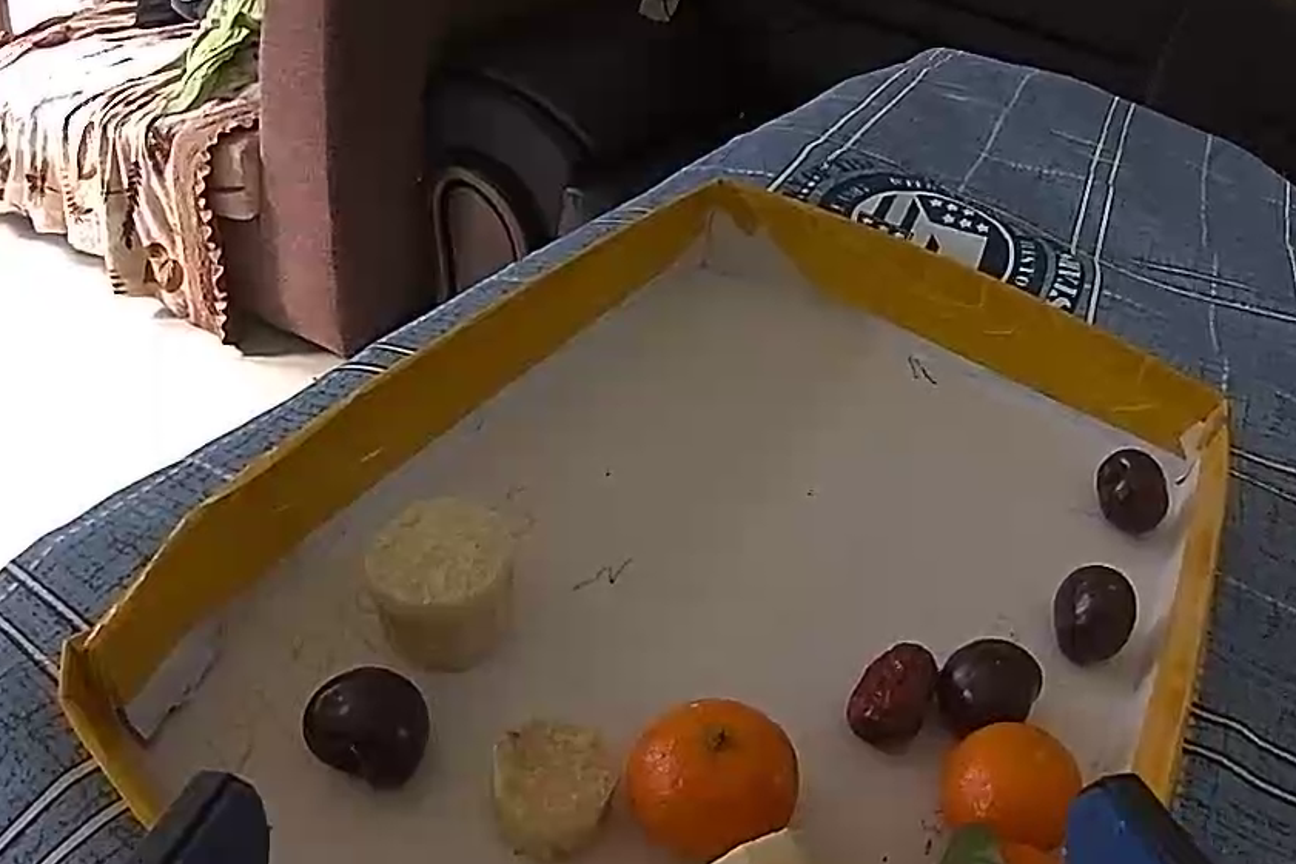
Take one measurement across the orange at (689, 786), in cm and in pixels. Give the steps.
Physical span: about 3.8 cm
Edge pixels: (633, 813), (788, 739)
Span in pixels = sqrt((788 - 633)^2 + (813 - 739)^2) = 172 px
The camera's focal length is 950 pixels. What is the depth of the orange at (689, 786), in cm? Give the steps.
Distance from the camera = focal length * physical span / span in pixels = 950 * 3.8 / 172 = 21.0 cm
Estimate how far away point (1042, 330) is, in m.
0.346
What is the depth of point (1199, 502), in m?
0.289
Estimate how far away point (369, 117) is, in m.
1.282
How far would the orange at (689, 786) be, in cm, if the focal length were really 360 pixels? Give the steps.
Distance from the camera = focal length * physical span / span in pixels = 360 * 3.8 / 172 = 8.0 cm
